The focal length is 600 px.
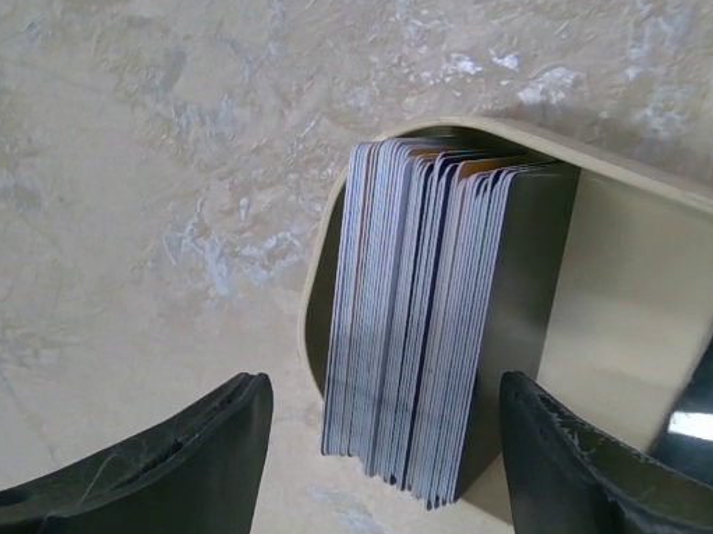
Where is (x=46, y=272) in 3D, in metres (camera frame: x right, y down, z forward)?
(-0.145, 0.003, 0.297)

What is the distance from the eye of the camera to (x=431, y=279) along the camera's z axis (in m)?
0.141

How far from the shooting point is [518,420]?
11.8 centimetres

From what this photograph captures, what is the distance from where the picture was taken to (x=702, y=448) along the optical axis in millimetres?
167

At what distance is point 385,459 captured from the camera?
0.158 meters

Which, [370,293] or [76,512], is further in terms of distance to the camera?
[370,293]

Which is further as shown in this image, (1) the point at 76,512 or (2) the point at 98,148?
(2) the point at 98,148

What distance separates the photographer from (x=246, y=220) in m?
0.234

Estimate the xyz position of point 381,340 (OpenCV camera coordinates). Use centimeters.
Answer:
(0.7, 1.9, 15.0)

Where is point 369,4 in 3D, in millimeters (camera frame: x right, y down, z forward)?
(4, -83, 192)

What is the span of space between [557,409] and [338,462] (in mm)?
146

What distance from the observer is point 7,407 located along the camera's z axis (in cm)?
34.1

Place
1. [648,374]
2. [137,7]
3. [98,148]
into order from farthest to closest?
1. [98,148]
2. [137,7]
3. [648,374]

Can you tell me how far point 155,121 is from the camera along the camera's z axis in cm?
24.4

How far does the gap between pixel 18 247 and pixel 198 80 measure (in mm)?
140

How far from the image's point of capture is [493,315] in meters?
0.143

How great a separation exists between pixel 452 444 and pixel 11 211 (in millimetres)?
250

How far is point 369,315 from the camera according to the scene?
0.151m

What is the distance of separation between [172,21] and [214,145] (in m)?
0.047

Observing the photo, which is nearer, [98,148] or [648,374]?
[648,374]

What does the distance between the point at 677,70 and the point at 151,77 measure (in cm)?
18.6

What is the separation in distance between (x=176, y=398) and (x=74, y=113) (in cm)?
12.9

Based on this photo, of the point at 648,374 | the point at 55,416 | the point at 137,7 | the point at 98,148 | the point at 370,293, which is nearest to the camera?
the point at 370,293
